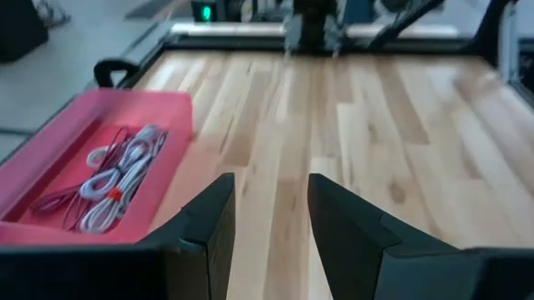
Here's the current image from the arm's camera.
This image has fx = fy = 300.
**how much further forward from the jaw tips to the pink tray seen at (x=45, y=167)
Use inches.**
10.8 in

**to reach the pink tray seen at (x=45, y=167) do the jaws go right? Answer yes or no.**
no

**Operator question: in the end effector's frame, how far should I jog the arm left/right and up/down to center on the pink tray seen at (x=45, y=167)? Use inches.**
left: 11.7 in and down: 4.9 in

